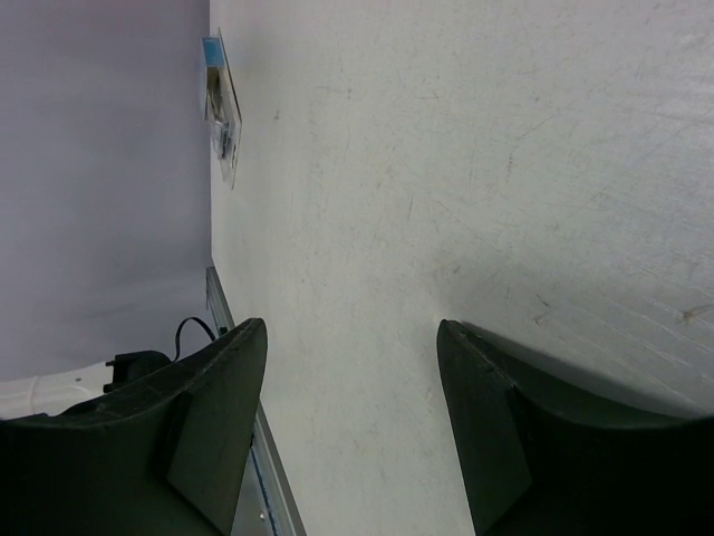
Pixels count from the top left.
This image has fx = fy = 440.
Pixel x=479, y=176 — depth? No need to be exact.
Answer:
Approx. 13 cm.
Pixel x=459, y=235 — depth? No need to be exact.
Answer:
Approx. 14 cm.
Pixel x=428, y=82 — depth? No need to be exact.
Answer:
Approx. 15 cm.
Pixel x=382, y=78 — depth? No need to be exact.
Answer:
Approx. 18 cm.
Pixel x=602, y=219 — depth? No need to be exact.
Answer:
Approx. 10 cm.
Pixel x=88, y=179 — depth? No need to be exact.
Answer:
Approx. 68 cm.
